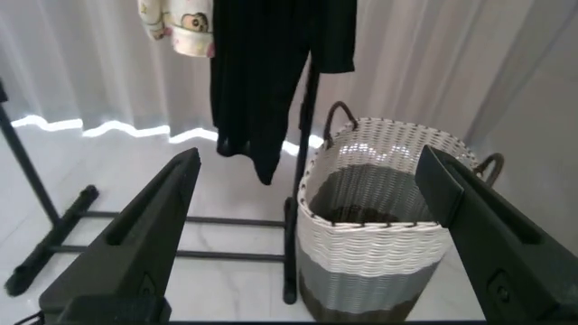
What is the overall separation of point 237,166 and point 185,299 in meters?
0.57

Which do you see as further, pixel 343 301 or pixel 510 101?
pixel 510 101

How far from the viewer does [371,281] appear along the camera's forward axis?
0.54 m

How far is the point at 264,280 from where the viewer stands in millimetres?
824

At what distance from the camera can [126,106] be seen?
1.33m

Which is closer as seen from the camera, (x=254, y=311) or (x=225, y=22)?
(x=225, y=22)

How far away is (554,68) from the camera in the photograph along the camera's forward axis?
1.03m

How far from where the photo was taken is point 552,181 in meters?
1.01

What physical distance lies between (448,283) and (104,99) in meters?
1.54

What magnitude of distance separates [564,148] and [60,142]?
1901 mm

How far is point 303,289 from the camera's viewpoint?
725 millimetres

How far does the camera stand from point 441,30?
41.78 inches

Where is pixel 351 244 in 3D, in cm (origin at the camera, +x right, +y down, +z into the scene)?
(10.8, 13.4, 47.8)

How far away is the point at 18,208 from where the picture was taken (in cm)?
91.9

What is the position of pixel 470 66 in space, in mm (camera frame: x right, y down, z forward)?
(719, -378, 1126)

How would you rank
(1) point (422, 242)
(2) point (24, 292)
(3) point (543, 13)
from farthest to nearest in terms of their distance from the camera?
(3) point (543, 13), (2) point (24, 292), (1) point (422, 242)

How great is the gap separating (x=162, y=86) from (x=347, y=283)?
42.56 inches

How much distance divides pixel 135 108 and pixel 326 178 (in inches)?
40.14

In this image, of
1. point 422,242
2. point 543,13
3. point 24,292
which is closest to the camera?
point 422,242

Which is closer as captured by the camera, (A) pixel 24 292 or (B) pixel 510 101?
(A) pixel 24 292

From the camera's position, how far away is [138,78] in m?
1.24

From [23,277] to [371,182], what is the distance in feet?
3.23

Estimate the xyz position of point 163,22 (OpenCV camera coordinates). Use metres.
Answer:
(-0.241, -0.275, 0.564)
